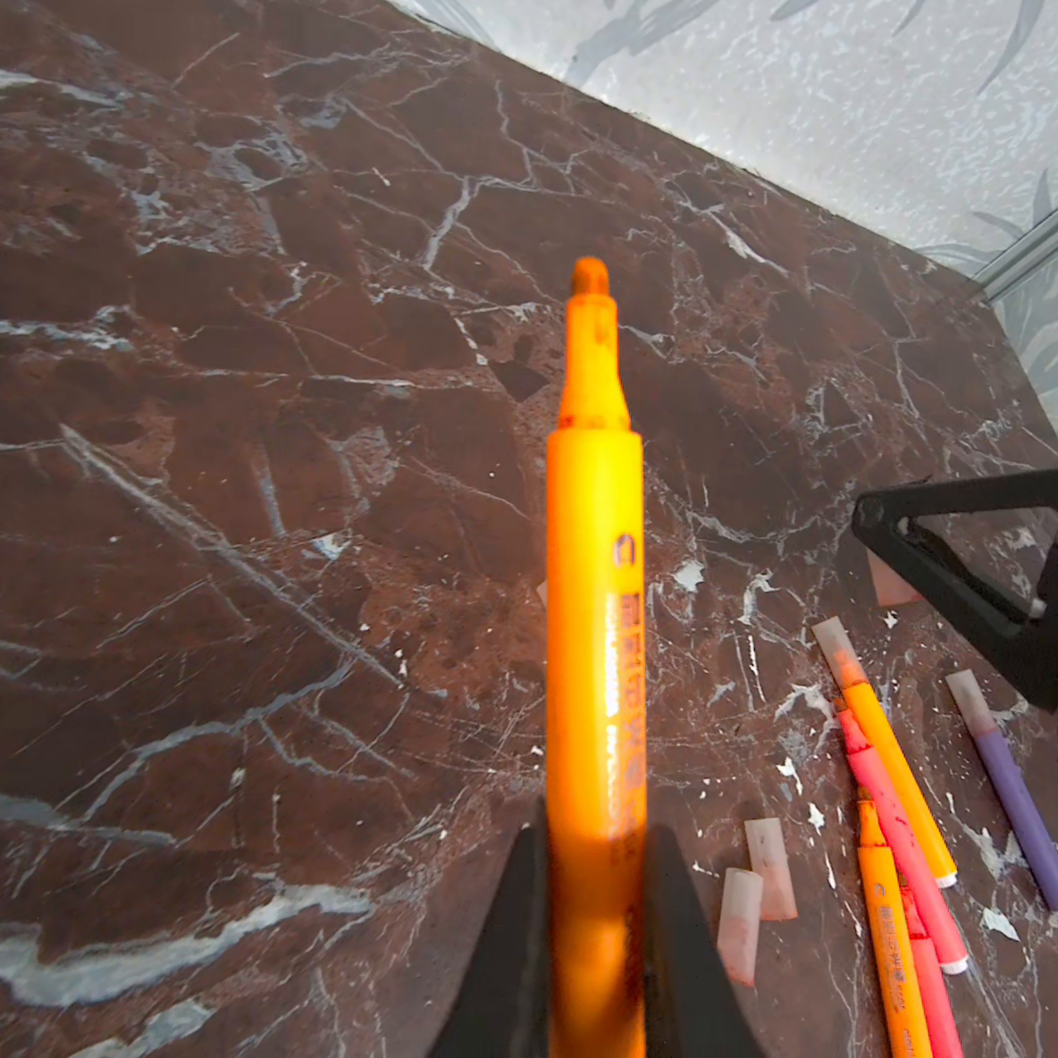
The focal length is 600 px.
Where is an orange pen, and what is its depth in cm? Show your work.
Position in the image: (594, 761)
Endpoints: (547, 658), (643, 657)
Apparent size = √((643 − 547)² + (658 − 657)²) = 96 px
Actual size ≈ 1.3 cm
Depth = focal length × actual size / apparent size = 600 × 1.3 / 96 = 8.1 cm
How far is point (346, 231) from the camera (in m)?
0.297
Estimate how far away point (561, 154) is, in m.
0.414
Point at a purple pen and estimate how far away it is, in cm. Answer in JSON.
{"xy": [969, 698], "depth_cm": 37.7}
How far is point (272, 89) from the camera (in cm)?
31.1
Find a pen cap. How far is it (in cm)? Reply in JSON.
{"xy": [832, 639], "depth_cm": 33.6}
